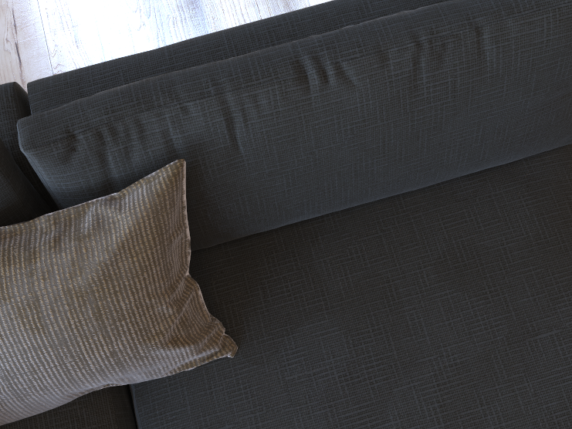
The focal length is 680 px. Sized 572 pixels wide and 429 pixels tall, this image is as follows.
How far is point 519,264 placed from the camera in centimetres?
123

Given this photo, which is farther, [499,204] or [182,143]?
[499,204]

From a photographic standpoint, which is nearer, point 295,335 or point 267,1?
point 295,335

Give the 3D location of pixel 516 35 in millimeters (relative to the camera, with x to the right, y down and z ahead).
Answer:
(346, -268, 1040)

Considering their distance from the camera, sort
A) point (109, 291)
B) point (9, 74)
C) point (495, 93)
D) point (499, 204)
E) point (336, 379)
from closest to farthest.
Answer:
point (109, 291) → point (495, 93) → point (336, 379) → point (499, 204) → point (9, 74)

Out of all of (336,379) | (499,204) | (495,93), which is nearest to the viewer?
(495,93)

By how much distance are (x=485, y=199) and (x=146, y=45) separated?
1.01 metres

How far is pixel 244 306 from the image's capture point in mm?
1225

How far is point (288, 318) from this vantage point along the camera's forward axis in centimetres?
121

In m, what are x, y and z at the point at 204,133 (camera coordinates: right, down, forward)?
(-0.12, -0.12, 1.03)

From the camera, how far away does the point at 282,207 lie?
1169 millimetres

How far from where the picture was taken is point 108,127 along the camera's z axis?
3.28 feet

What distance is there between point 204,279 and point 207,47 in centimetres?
41

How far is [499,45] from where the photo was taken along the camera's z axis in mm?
1043

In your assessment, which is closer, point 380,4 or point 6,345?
point 6,345

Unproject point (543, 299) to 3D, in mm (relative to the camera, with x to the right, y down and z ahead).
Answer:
(455, 151, 1205)

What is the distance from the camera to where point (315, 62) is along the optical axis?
102 cm

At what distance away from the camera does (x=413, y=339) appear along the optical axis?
119cm

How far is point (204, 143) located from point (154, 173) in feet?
0.29

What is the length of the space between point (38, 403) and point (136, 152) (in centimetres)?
45

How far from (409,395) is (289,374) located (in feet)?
0.68

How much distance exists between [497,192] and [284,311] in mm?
455

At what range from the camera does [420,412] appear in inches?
45.1
